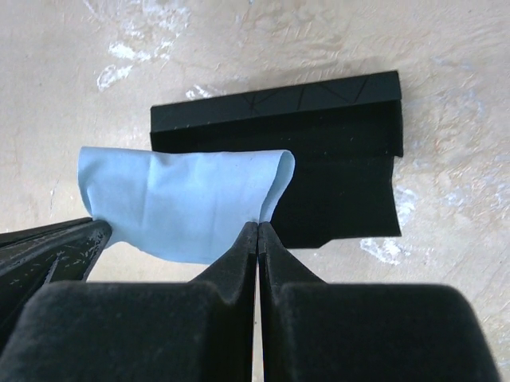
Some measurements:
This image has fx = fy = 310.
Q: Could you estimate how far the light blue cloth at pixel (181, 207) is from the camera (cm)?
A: 17.1
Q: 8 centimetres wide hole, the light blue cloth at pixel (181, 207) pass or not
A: Yes
